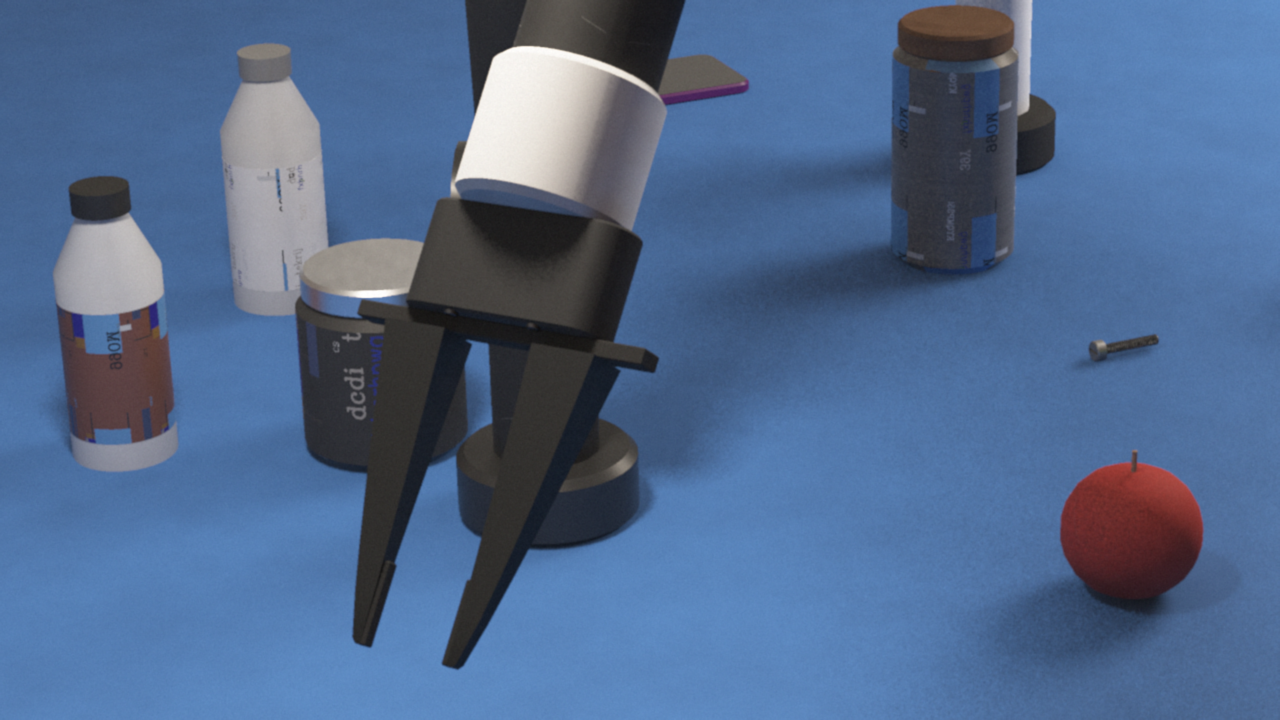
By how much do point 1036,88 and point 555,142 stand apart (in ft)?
3.671

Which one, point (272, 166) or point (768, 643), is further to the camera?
point (272, 166)

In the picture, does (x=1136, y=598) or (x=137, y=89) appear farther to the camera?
(x=137, y=89)

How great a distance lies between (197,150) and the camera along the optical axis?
197.8 cm

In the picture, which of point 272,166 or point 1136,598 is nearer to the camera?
point 1136,598

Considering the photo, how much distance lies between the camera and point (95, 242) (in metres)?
1.477

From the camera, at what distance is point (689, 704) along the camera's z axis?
1.282m

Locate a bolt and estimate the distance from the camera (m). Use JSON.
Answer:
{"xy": [1104, 349], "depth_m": 1.608}

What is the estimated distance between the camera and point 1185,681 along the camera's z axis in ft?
4.230

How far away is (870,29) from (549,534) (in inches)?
34.25

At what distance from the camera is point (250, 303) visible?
5.600 feet

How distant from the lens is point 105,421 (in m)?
1.504

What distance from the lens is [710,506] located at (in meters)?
1.461

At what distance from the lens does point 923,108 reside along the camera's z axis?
1.698 meters

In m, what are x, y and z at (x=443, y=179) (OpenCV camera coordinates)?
(-0.127, -0.116, 1.913)

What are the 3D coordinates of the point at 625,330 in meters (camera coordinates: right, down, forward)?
(-0.008, -0.017, 1.671)

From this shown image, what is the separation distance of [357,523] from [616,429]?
5.32 inches

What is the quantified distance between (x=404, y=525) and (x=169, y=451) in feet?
1.807
